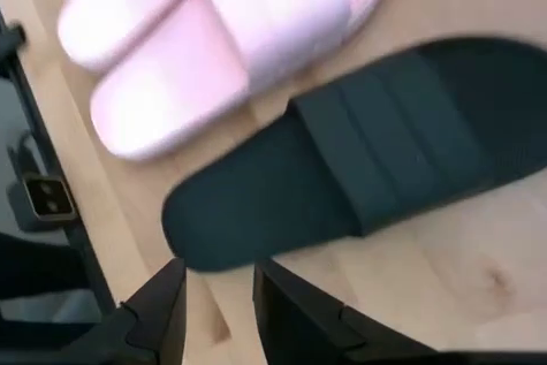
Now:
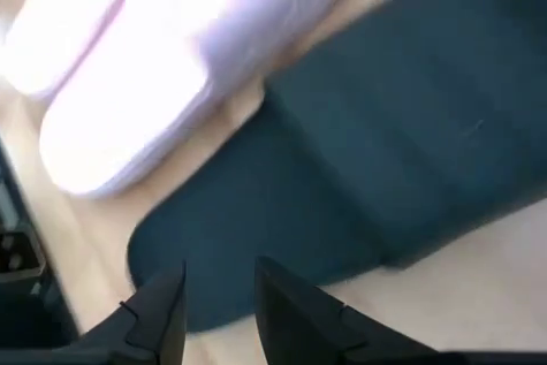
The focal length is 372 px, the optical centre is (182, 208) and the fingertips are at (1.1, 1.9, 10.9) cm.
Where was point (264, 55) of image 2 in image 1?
[286, 73]
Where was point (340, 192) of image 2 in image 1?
[335, 184]
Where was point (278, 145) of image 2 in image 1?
[292, 144]
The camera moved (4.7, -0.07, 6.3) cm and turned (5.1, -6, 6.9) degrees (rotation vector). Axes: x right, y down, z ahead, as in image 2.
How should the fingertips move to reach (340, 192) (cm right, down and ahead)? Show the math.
In image 1: (335, 184)
Lens distortion: small
Corrected for the turn = (335, 184) rotated by (-5.1, 6, -6.9) degrees = (380, 195)
Disparity in x = 380 - 340 = 40 px
Pixels from centre = 380 - 182 = 198 px
Depth = (focal length * move right - pixels from centre * move ahead) / disparity = (372 * 4.7 - 198 * 6.3) / 40 = (1748.4 - 1247.4) / 40 = 501 / 40 = 12.5 cm
Right of the camera = (x - centre x) * depth / focal length = (340 - 182) * 12.5 / 372 = 5.3 cm
Down from the camera = (y - centre y) * depth / focal length = (192 - 208) * 12.5 / 372 = -0.5 cm
Offset = (right, down, depth) - fingertips = (5.3, -0.5, 12.5) - (1.1, 1.9, 10.9) = (4.2, -2.4, 1.6) cm
Is that point where the fingertips would close? no
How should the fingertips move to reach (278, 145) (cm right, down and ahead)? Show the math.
In image 1: (292, 144)
Lens distortion: small
Corrected for the turn = (292, 144) rotated by (-5.1, 6, -6.9) degrees = (327, 161)
Disparity in x = 327 - 278 = 49 px
Pixels from centre = 327 - 182 = 145 px
Depth = (focal length * move right - pixels from centre * move ahead) / disparity = (372 * 4.7 - 145 * 6.3) / 49 = (1748.4 - 913.5) / 49 = 834.9 / 49 = 17.0 cm
Right of the camera = (x - centre x) * depth / focal length = (278 - 182) * 17.0 / 372 = 4.4 cm
Down from the camera = (y - centre y) * depth / focal length = (145 - 208) * 17.0 / 372 = -2.9 cm
Offset = (right, down, depth) - fingertips = (4.4, -2.9, 17.0) - (1.1, 1.9, 10.9) = (3.3, -4.8, 6.1) cm
Is that point where the fingertips would close? no
